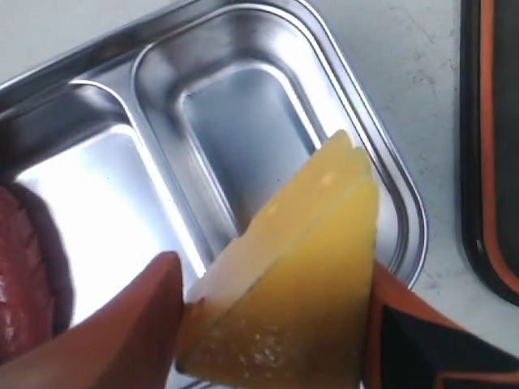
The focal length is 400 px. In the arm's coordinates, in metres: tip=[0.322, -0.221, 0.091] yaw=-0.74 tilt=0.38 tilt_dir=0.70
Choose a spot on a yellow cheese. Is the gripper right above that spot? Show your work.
Yellow cheese: pixel (295, 284)
Where the gripper would land: (263, 282)
Gap right in the picture ≈ 0.007 m
Gap up in the picture ≈ 0.006 m
Picture right, in the arm's axes = (cos(yaw), sin(yaw)) = (cos(-0.74), sin(-0.74)) = (0.738, -0.674)
Picture up, in the arm's axes = (-sin(yaw), cos(yaw)) = (0.674, 0.738)
Move = gap right × picture right + gap up × picture up = 0.007 × (0.738, -0.674) + 0.006 × (0.674, 0.738) = (0.009, 0.000) m
Goal = tip + move = (0.322, -0.221) + (0.009, 0.000) = (0.331, -0.221) m
Distance to move = √(0.009² + 0.000²) = 0.009 m
Lined up (within 0.02 m)? 0.009 < 0.02, so yes
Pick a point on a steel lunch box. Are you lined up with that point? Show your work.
Steel lunch box: pixel (402, 213)
Where the gripper would land: (263, 282)
Gap right in the picture ≈ 0.060 m
Gap up in the picture ≈ 0.018 m
Picture right, in the arm's axes = (cos(yaw), sin(yaw)) = (cos(-0.74), sin(-0.74)) = (0.738, -0.674)
Picture up, in the arm's axes = (-sin(yaw), cos(yaw)) = (0.674, 0.738)
Move = gap right × picture right + gap up × picture up = 0.060 × (0.738, -0.674) + 0.018 × (0.674, 0.738) = (0.056, -0.027) m
Goal = tip + move = (0.322, -0.221) + (0.056, -0.027) = (0.378, -0.248) m
Distance to move = √(0.056² + (-0.027)²) = 0.062 m
Lined up (within 0.02 m)? 0.062 ≥ 0.02, so no
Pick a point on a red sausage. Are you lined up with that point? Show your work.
Red sausage: pixel (19, 275)
Where the gripper would land: (263, 282)
Gap right in the picture ≈ -0.113 m
Gap up in the picture ≈ -0.015 m
Picture right, in the arm's axes = (cos(yaw), sin(yaw)) = (cos(-0.74), sin(-0.74)) = (0.738, -0.674)
Picture up, in the arm's axes = (-sin(yaw), cos(yaw)) = (0.674, 0.738)
Move = gap right × picture right + gap up × picture up = -0.113 × (0.738, -0.674) + (-0.015) × (0.674, 0.738) = (-0.094, 0.065) m
Goal = tip + move = (0.322, -0.221) + (-0.094, 0.065) = (0.228, -0.156) m
Distance to move = √((-0.094)² + 0.065²) = 0.114 m
Lined up (within 0.02 m)? 0.114 ≥ 0.02, so no
